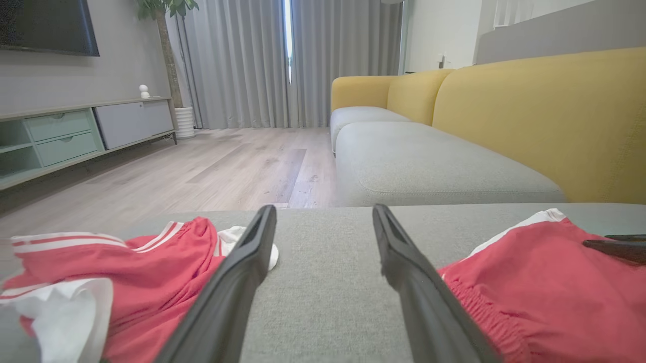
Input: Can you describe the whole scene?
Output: This is a living room with a yellow and grey sofa, a low cabinet beneath a wall-mounted screen, a potted plant and grey curtains. In the foreground, red and white clothing lies on a grey surface on both sides of a dark two-fingered gripper.
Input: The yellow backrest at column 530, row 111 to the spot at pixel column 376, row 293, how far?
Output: 913 millimeters
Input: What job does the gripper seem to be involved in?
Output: It seems to be handling clothes on the grey surface, perhaps to fold or tidy them.
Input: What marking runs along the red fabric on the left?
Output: It has white stripes along its edges.
